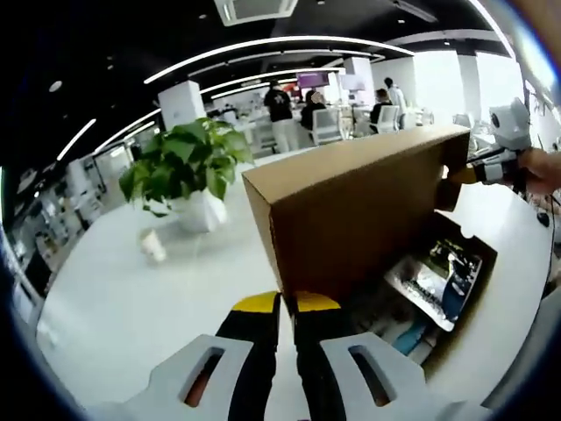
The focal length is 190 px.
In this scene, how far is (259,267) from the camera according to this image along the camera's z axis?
1.157 feet

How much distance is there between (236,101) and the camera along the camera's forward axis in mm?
5401

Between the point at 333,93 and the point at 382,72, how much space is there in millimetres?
2518

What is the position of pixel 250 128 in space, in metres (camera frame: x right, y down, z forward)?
(-0.631, -1.405, 2.964)

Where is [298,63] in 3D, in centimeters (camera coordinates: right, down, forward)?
(39.7, -495.4, 487.6)

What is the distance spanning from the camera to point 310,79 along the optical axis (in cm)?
272.6

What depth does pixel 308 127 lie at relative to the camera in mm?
2594

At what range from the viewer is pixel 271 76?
5119mm

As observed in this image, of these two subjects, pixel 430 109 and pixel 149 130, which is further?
pixel 149 130

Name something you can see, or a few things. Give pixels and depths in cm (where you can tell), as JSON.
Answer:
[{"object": "small white cup", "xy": [153, 247], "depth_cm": 38.0}, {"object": "brown cardboard shoe box lid", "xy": [351, 210]}, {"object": "white table", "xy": [131, 307]}, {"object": "potted green plant", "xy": [188, 180], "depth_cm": 37.7}]

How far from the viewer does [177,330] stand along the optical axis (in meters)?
0.24

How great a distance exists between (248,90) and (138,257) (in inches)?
254.41

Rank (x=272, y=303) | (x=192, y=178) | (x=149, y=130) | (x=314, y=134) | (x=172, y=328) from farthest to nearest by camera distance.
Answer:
(x=149, y=130) → (x=314, y=134) → (x=192, y=178) → (x=172, y=328) → (x=272, y=303)

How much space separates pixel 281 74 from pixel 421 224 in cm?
673.8

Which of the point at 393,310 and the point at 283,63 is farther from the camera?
the point at 283,63

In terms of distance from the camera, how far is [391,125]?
2.51 metres

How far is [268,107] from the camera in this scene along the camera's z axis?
2513 mm

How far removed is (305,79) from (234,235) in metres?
3.32
